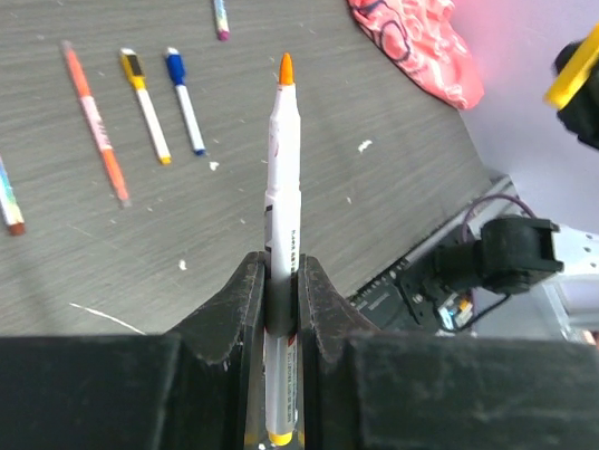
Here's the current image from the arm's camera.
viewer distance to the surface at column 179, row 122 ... 42.1 centimetres
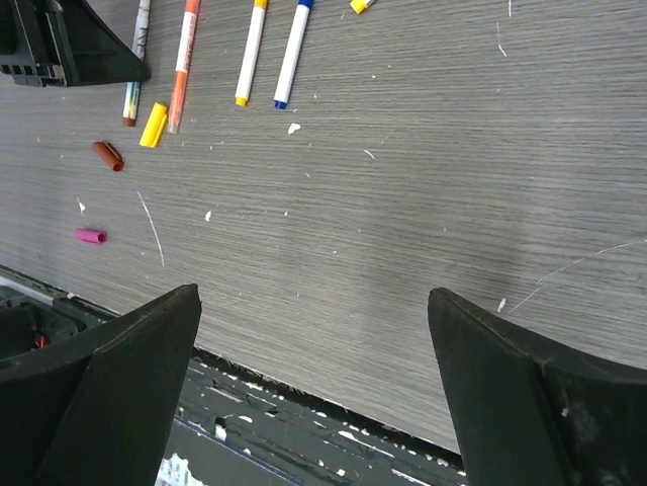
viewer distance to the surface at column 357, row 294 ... 27.1 centimetres
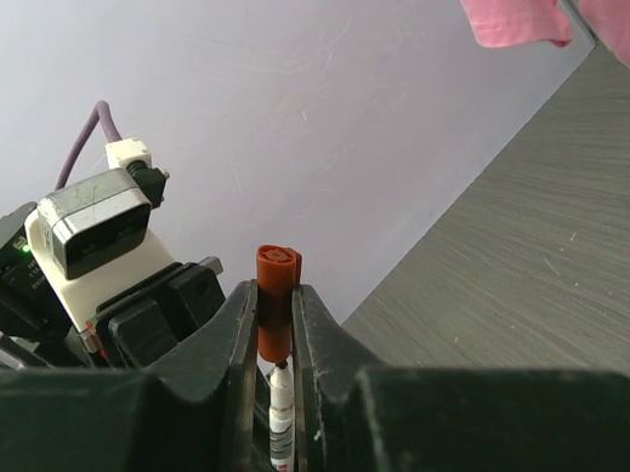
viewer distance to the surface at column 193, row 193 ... 71.6 centimetres
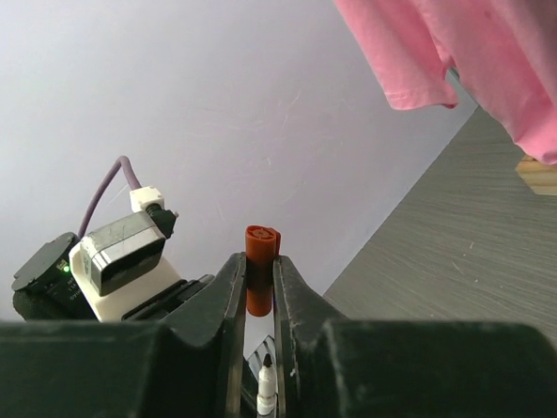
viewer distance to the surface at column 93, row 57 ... 65.4 centimetres
